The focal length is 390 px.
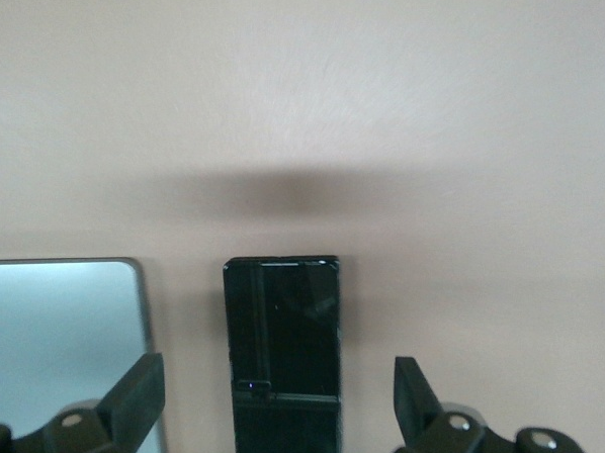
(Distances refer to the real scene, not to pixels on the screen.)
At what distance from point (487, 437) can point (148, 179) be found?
0.685 feet

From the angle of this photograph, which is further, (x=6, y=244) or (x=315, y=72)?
(x=6, y=244)

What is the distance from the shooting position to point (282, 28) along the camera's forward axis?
213 mm

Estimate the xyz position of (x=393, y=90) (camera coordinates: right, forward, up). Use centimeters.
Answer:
(5.1, 21.7, 7.6)

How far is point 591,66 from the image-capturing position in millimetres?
210

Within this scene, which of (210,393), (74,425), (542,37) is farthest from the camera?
(210,393)

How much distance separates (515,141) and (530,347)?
129 mm

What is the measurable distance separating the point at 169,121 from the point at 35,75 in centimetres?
8.0

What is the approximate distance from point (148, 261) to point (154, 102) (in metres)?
0.095

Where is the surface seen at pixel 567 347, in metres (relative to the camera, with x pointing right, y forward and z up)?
(0.167, 0.242, -0.076)

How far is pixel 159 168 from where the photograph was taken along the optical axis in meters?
0.231

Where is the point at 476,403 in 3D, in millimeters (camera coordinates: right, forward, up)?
(113, 253, -116)

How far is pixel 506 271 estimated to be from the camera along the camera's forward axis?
9.23 inches

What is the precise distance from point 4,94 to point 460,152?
10.42 inches

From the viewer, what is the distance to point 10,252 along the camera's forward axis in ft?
0.800

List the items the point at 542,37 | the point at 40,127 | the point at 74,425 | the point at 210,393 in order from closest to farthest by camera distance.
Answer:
1. the point at 74,425
2. the point at 542,37
3. the point at 40,127
4. the point at 210,393

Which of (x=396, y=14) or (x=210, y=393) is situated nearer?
(x=396, y=14)

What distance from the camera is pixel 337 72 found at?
8.51 inches

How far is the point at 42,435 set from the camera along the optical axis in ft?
0.339

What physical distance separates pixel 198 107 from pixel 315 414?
0.660ft

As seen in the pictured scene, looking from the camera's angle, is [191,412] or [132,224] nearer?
[132,224]

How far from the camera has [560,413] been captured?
251mm

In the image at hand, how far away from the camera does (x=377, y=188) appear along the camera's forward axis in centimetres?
22.8
